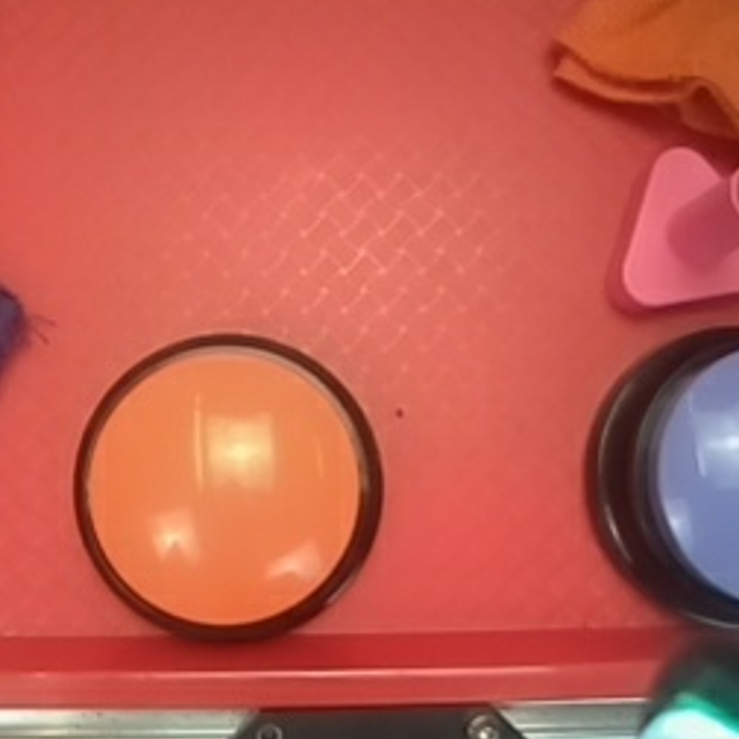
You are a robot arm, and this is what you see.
Q1. Say the depth of the orange button. (in m)
A1. 0.243 metres

Q2. How much jaw opening does the orange button require in m?
A2. 0.077 metres

